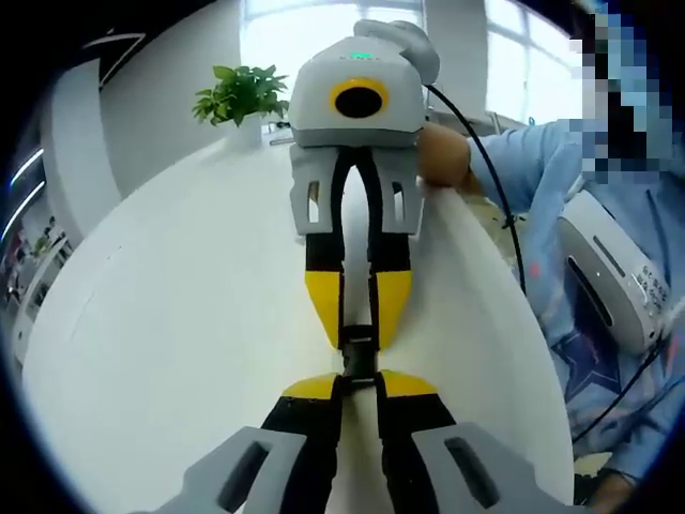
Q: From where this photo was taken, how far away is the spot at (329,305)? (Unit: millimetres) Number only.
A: 135
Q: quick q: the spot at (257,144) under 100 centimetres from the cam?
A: Yep.
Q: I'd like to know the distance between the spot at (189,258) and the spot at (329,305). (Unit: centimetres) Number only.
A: 20
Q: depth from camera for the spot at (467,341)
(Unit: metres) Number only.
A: 0.14
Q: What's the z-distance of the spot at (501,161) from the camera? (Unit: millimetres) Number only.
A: 243
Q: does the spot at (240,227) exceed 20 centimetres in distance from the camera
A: Yep.
